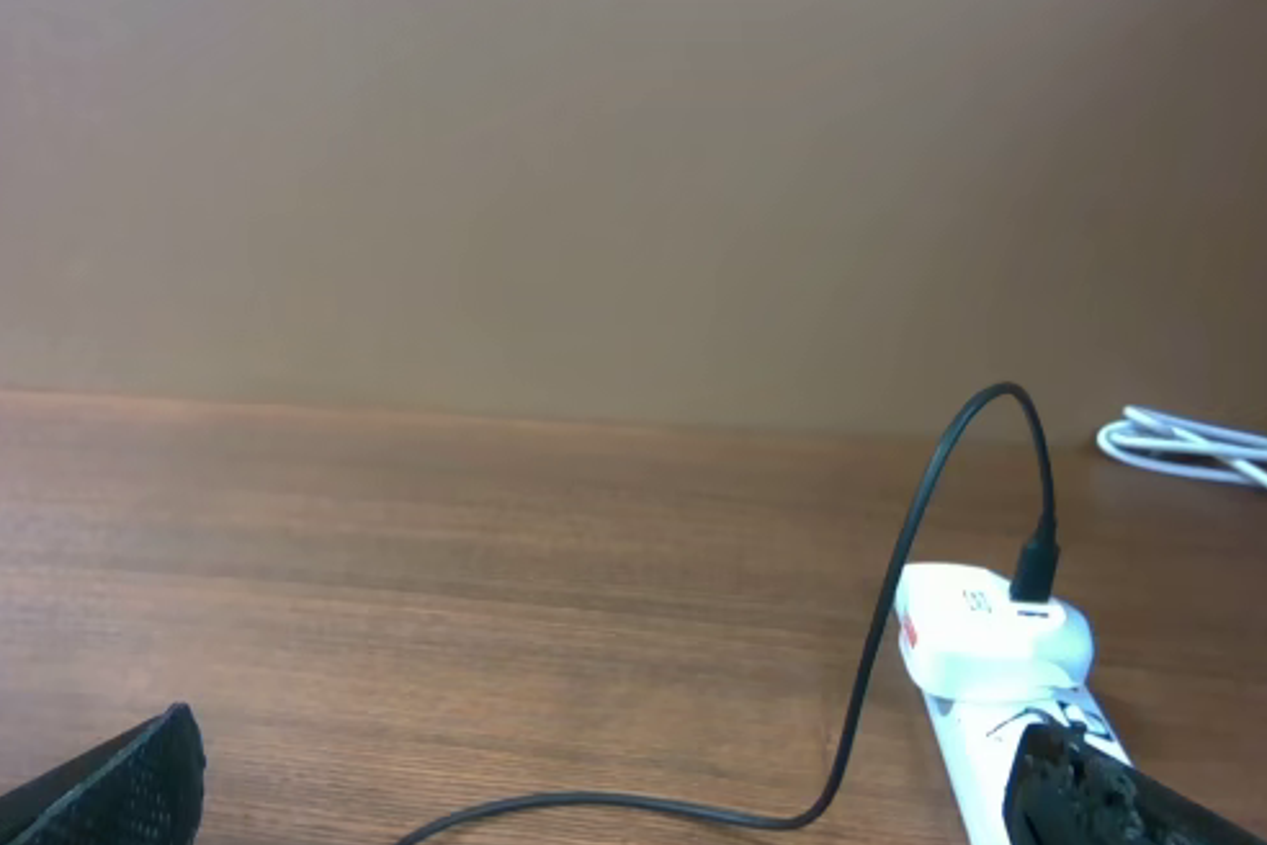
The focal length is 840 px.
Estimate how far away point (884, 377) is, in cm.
61.8
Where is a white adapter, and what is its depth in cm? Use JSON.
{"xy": [995, 650], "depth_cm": 32.7}
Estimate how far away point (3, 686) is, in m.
0.367
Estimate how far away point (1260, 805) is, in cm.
32.6
